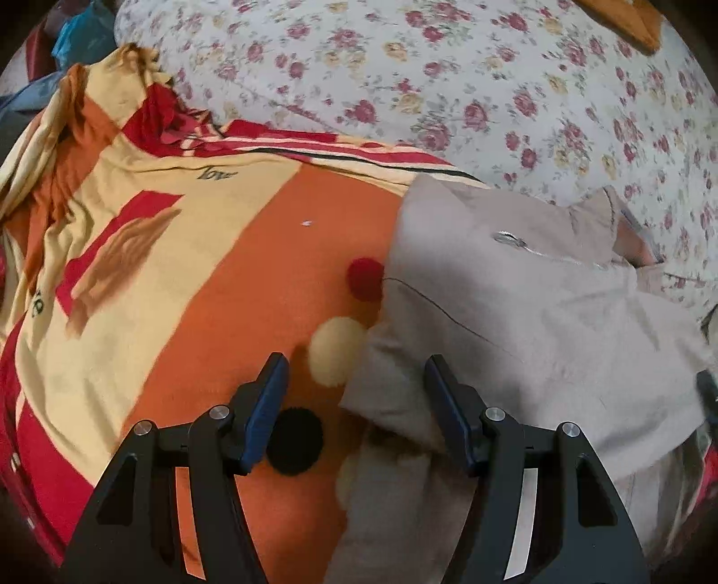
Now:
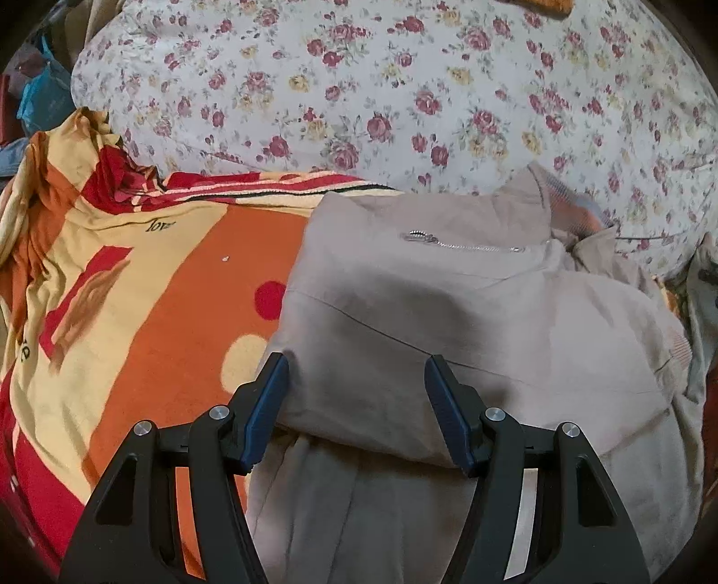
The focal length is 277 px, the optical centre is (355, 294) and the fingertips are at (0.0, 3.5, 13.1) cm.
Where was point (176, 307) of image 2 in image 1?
[244, 271]
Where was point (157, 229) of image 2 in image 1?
[212, 178]
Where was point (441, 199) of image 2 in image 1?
[528, 203]
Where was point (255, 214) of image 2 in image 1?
[333, 178]
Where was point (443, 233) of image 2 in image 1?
[530, 239]
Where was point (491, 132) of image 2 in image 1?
[577, 147]
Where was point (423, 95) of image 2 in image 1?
[521, 94]
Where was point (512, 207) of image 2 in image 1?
[587, 224]
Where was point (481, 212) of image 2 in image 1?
[560, 224]
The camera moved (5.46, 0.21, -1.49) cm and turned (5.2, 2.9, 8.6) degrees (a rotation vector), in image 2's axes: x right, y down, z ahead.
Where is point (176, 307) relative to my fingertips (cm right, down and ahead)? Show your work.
Same point in image 1: (244, 271)
Lens distortion: too large to triangulate
Estimated depth ≈ 17.0 cm
Right of the camera ≈ -13.0 cm
Down from the camera ≈ 0.9 cm
Offset = (right, down, depth) − fingertips = (-13.0, 0.9, 17.0) − (0.0, 3.5, 13.1) = (-13.0, -2.6, 3.9) cm
Would the fingertips close on that exact spot? no
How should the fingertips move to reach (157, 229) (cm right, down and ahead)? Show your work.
Same point in image 1: (212, 178)
Lens distortion: too large to triangulate
Estimated depth ≈ 23.6 cm
Right of the camera ≈ -21.3 cm
Down from the camera ≈ -7.0 cm
Offset = (right, down, depth) − fingertips = (-21.3, -7.0, 23.6) − (0.0, 3.5, 13.1) = (-21.3, -10.5, 10.5) cm
Would the fingertips close on that exact spot? no
